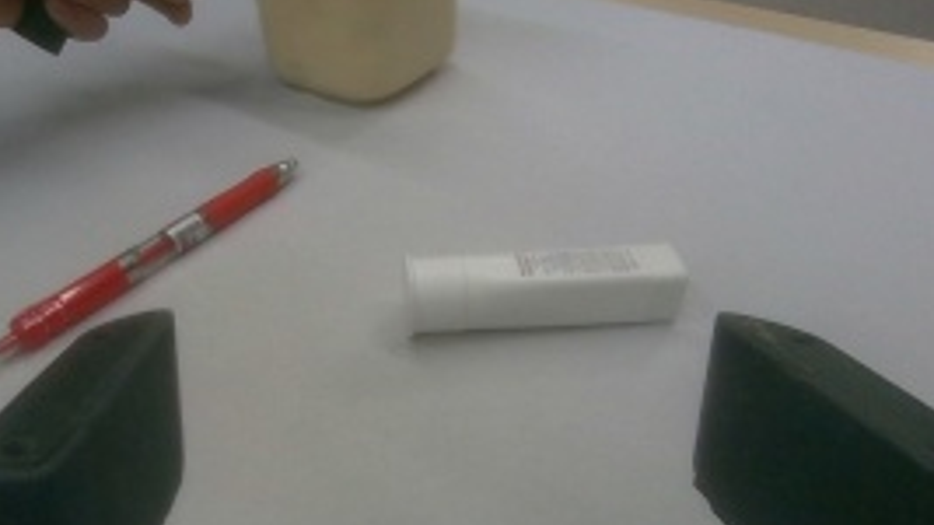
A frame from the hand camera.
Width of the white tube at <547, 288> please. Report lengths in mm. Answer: About 24 millimetres.
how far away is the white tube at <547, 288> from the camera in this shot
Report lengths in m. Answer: About 0.239 metres.
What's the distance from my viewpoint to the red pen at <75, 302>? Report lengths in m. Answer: About 0.267 metres.
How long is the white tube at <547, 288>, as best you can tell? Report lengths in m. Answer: About 0.088 metres.
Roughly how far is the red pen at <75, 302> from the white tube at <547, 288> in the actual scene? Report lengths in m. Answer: About 0.162 metres.
